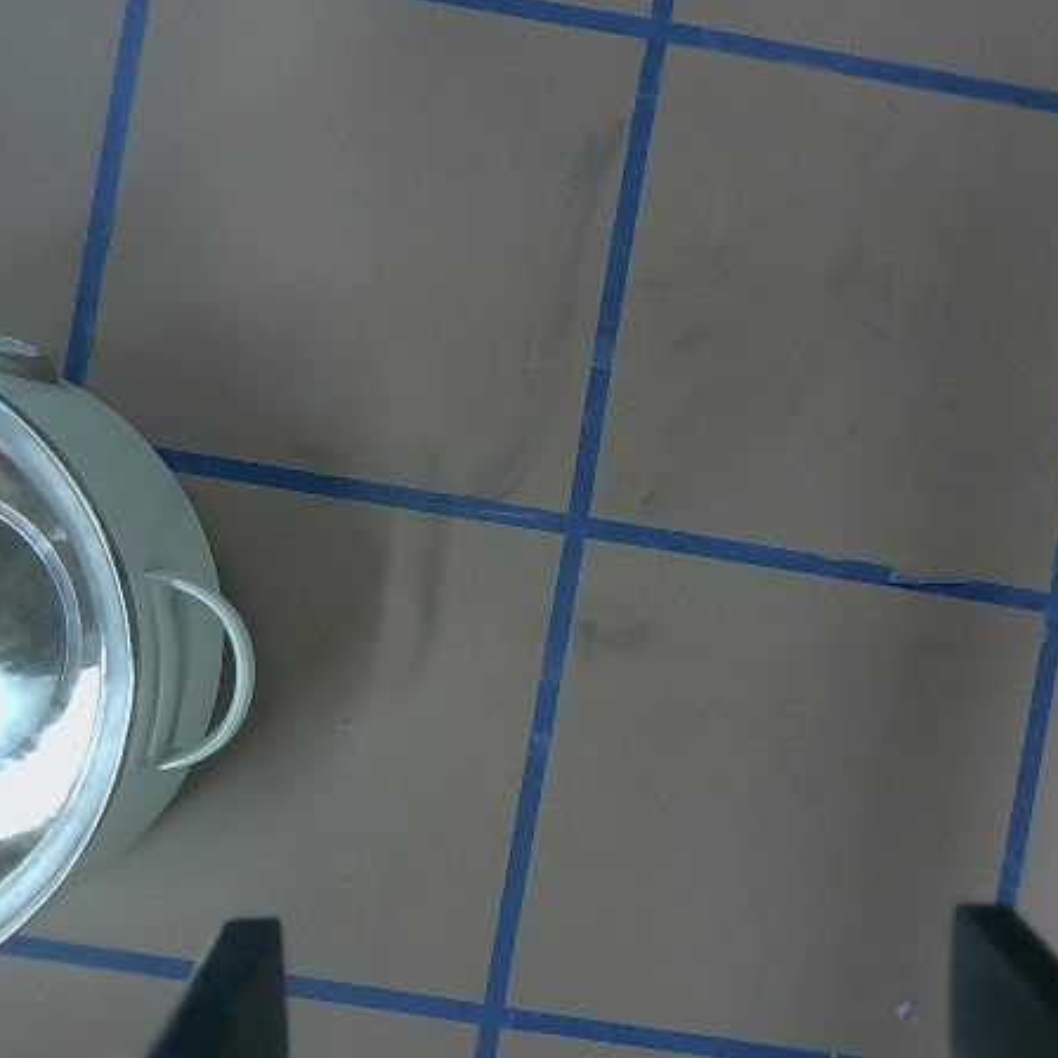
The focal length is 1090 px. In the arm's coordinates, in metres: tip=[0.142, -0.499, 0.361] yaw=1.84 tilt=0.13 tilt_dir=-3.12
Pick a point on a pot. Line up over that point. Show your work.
Pot: at (168, 532)
Where the gripper would land: (532, 675)
Error right in the image ≈ -0.148 m
Error up in the image ≈ 0.068 m
Image right, in the arm's axes = (cos(yaw), sin(yaw)) = (cos(1.84), sin(1.84)) = (-0.266, 0.964)
Image up, in the arm's axes = (-sin(yaw), cos(yaw)) = (-0.964, -0.266)
Move = error right × image right + error up × image up = -0.148 × (-0.266, 0.964) + 0.068 × (-0.964, -0.266) = (-0.026, -0.161) m
New position = tip + move = (0.142, -0.499) + (-0.026, -0.161) = (0.116, -0.660) m
Distance to move = √((-0.026)² + (-0.161)²) = 0.163 m
Already lined up (within 0.02 m)? 0.163 ≥ 0.02, so no
